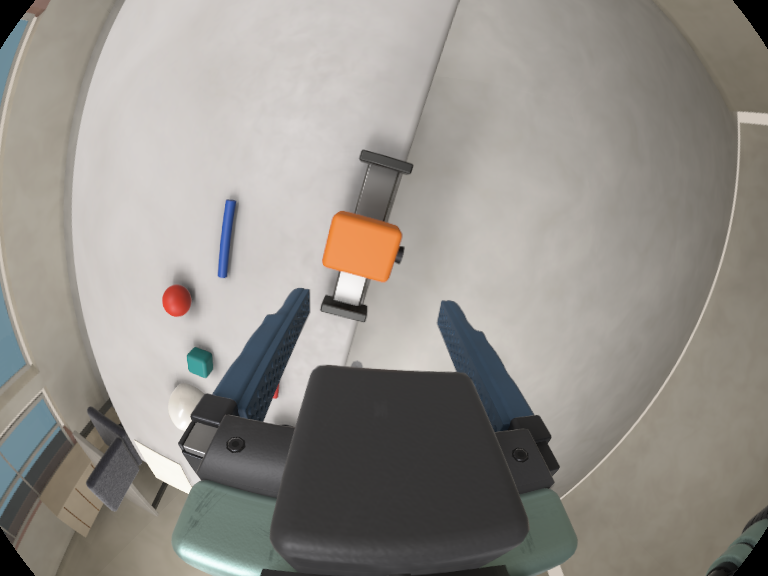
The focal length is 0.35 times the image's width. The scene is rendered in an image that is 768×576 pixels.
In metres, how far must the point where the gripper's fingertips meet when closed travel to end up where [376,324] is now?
1.190

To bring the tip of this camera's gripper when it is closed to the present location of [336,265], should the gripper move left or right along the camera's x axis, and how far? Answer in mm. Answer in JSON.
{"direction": "left", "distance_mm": 51}

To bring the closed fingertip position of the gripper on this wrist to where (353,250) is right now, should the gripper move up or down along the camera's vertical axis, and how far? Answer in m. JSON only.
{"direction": "up", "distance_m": 0.055}

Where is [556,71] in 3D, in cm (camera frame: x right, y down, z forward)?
(88.1, -110.5, 87.7)

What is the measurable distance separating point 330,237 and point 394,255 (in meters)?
0.077

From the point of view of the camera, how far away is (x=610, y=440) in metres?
2.094

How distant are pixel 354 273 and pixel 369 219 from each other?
0.068 m

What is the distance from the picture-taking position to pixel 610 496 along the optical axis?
1904 millimetres

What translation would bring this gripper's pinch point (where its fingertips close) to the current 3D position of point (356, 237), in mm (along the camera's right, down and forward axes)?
(-26, -69, 138)

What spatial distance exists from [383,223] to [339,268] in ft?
0.249

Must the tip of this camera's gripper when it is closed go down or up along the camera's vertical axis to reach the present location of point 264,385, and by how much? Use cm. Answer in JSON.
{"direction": "down", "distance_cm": 2.4}

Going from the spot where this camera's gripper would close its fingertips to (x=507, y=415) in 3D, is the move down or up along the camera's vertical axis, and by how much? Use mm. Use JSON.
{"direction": "down", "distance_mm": 31}

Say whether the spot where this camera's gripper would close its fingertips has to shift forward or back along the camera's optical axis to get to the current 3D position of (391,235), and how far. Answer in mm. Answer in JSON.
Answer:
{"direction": "forward", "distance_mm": 139}

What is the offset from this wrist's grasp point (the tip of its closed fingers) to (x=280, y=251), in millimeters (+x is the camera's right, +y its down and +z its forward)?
(-159, -70, 241)

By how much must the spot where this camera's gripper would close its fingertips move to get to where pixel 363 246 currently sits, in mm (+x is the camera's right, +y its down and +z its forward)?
(-18, -59, 143)

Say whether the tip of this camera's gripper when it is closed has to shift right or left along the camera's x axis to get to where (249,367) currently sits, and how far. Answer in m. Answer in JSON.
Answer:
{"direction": "left", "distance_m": 0.043}

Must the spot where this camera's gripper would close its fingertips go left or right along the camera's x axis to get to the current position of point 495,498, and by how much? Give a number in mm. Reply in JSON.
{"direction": "right", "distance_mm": 19}

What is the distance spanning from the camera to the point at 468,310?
1337 mm

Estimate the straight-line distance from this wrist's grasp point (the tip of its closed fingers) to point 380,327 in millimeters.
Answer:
1199

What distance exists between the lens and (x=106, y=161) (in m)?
0.312
